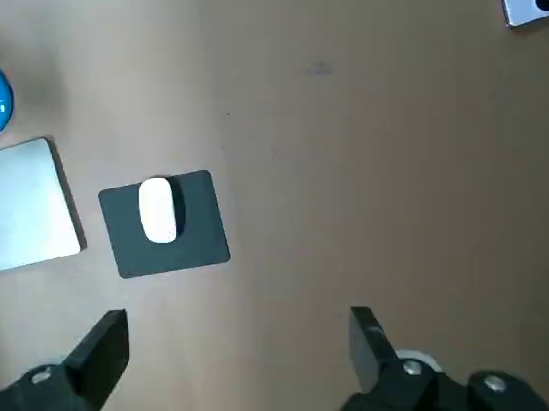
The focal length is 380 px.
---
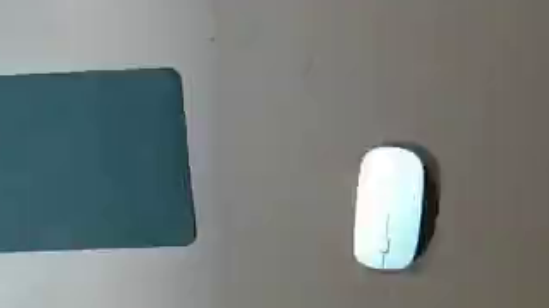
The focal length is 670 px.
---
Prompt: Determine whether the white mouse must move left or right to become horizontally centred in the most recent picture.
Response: left

